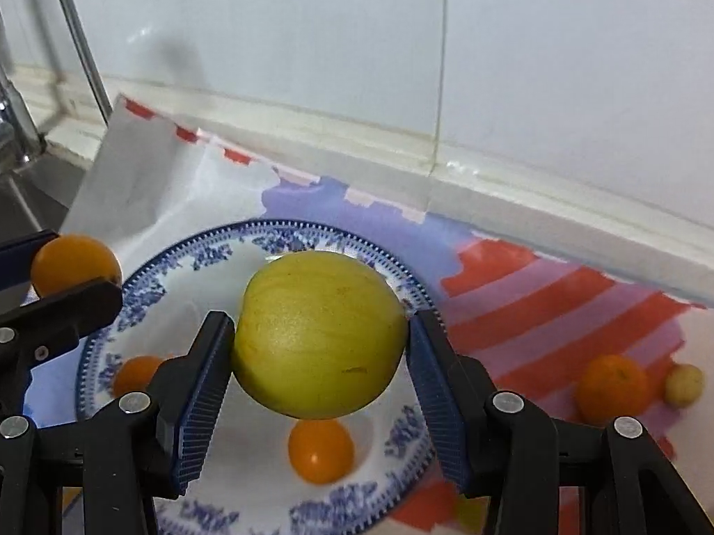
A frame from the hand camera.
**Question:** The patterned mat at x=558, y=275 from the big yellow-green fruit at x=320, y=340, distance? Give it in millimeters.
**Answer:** 220 millimeters

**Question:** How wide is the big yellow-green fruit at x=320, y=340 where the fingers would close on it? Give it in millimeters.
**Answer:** 44 millimeters

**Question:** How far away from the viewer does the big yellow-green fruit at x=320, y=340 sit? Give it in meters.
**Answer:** 0.100 meters

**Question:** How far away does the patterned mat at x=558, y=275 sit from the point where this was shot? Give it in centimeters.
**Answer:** 25.2 centimeters

